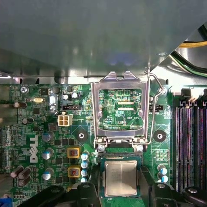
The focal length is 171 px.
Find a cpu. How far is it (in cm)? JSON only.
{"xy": [120, 177], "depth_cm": 15.5}
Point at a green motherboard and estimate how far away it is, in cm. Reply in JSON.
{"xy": [34, 112], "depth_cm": 16.6}
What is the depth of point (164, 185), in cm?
11.2
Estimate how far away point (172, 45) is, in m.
0.084
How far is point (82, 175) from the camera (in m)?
0.160
